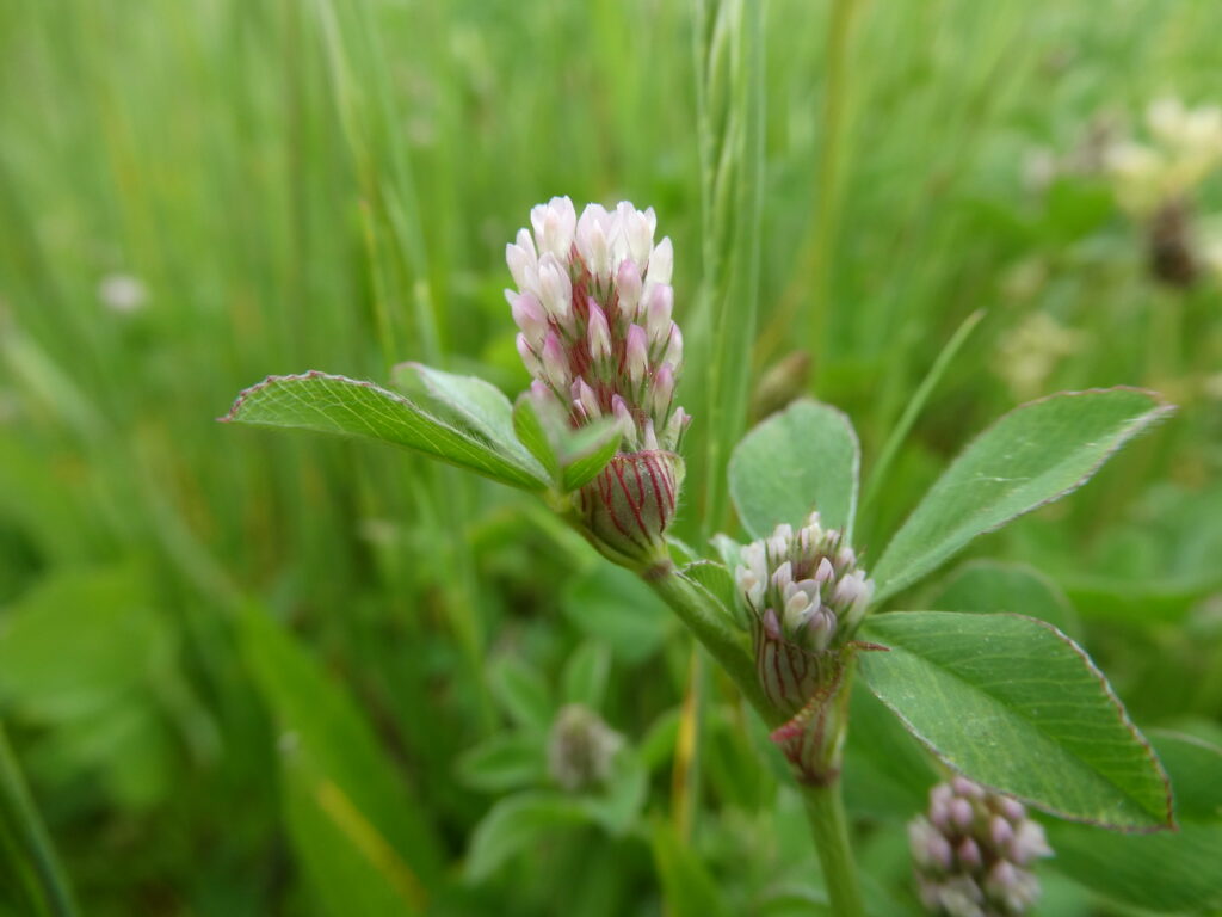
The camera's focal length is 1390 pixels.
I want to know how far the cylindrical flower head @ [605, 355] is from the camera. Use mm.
59 mm.
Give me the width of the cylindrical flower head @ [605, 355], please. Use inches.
0.3 in.
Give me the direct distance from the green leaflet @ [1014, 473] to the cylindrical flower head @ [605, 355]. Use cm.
2.1 cm.
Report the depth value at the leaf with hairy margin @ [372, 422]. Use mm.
57 mm.
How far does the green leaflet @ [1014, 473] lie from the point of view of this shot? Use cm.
6.6 cm.
